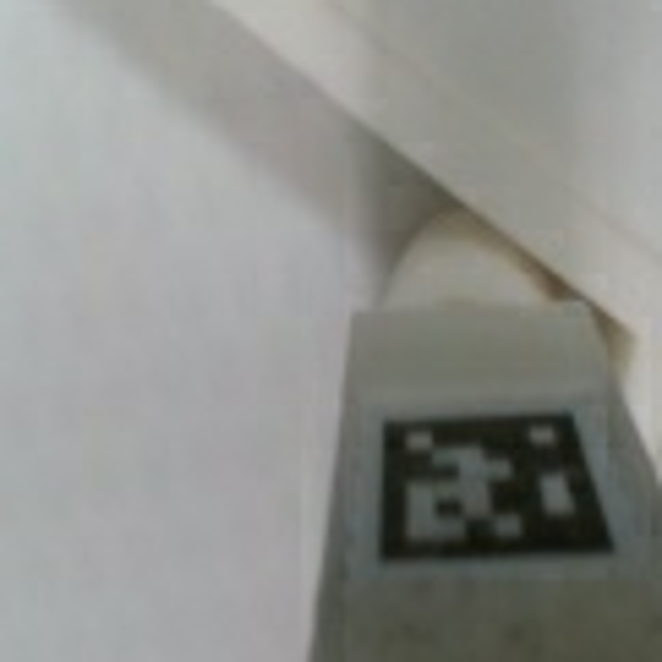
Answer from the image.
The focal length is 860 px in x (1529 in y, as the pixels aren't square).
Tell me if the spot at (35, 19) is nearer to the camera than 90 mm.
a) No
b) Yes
a) No
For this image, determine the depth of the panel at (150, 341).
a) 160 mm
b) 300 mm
a) 160 mm
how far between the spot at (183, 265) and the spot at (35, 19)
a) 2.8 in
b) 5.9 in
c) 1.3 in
c) 1.3 in
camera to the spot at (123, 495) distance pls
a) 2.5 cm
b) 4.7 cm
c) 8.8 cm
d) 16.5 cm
d) 16.5 cm
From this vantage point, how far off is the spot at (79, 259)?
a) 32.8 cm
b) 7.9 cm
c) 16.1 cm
c) 16.1 cm
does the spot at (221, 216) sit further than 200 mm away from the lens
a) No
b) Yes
a) No
